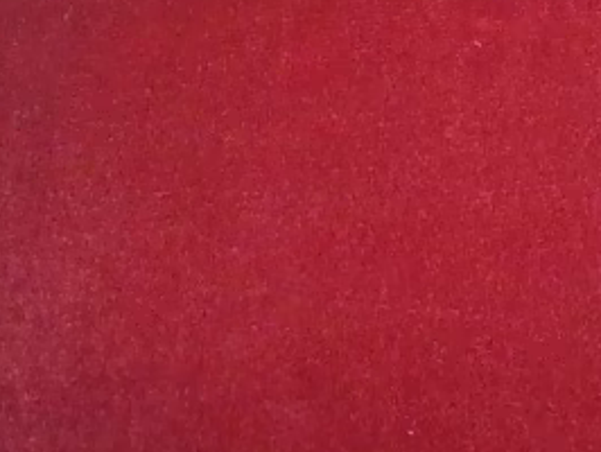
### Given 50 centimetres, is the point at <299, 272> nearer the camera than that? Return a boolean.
True

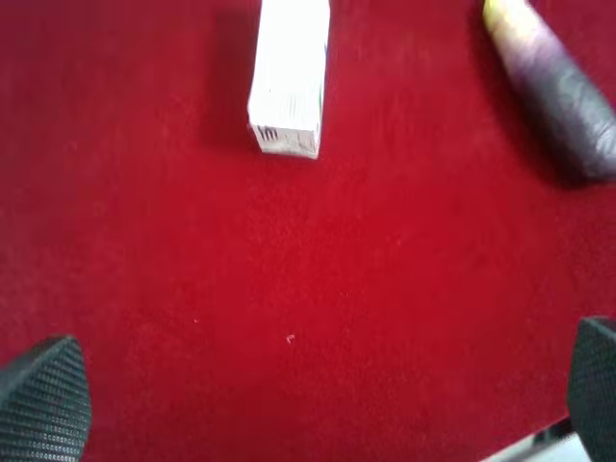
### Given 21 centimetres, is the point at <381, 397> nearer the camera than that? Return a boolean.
False

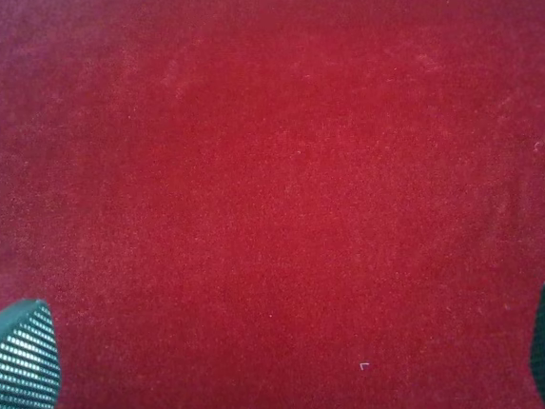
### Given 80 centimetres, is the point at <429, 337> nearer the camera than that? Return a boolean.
True

